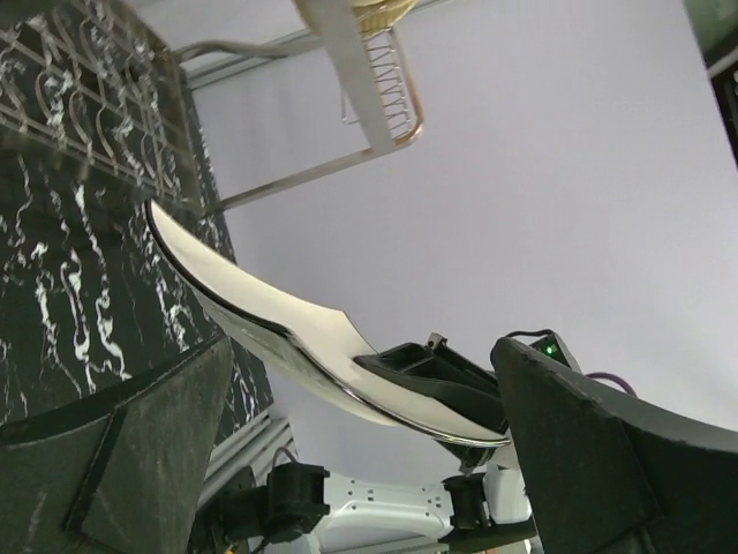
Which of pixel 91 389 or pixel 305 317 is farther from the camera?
pixel 91 389

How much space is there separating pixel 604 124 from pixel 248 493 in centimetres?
88.9

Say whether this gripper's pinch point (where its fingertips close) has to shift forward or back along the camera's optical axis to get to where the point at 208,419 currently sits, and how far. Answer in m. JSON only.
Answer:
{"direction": "back", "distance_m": 0.027}

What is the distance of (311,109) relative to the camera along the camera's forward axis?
0.91 metres

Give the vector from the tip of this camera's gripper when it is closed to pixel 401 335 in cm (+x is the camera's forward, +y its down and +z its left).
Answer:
(74.2, 8.7, -6.3)

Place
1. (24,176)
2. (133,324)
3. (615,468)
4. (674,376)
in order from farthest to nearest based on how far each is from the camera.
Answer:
(674,376) → (133,324) → (24,176) → (615,468)

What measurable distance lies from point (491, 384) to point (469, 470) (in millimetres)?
69

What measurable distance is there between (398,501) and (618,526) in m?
0.60

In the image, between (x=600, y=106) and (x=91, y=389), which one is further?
(x=600, y=106)

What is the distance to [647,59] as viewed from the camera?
2.781 feet

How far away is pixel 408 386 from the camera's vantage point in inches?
13.42

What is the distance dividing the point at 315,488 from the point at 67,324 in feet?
1.15

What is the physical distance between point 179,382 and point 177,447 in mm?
15

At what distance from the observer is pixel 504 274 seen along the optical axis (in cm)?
87.2

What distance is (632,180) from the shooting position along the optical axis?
0.85m

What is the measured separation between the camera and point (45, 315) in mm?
436

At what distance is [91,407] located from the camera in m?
0.08

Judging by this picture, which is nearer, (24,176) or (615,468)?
(615,468)

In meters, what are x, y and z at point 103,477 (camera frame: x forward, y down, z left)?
(0.074, 0.033, 0.045)

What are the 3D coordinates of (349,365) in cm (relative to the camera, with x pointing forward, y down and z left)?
(32.8, 6.1, 1.5)

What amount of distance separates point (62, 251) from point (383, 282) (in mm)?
548

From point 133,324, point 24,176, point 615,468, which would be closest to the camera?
point 615,468

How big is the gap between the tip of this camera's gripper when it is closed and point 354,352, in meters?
0.21

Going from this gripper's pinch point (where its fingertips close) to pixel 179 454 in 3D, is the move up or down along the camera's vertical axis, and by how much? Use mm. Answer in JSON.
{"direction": "down", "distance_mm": 21}

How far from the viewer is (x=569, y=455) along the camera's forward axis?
94mm

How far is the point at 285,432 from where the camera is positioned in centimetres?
90.6

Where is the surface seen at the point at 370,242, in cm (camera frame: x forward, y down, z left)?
(89.6, -7.6, 0.0)
